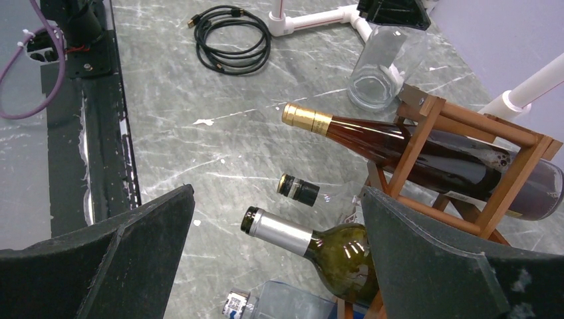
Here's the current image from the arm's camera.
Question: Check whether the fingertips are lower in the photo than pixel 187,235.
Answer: No.

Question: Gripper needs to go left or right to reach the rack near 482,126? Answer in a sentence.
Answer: The rack near 482,126 is positioned to the gripper's right.

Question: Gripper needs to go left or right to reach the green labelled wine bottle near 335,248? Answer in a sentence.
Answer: The green labelled wine bottle near 335,248 is positioned to the gripper's right.

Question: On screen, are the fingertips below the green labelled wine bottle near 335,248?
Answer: No.

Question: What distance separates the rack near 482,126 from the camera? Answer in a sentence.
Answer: Relative to the camera, the rack near 482,126 sits at a depth of 11.0 inches.

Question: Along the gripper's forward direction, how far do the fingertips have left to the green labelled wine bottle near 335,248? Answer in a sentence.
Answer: In the pointing direction, the distance still to close between the jaws and the green labelled wine bottle near 335,248 is 1.1 inches.

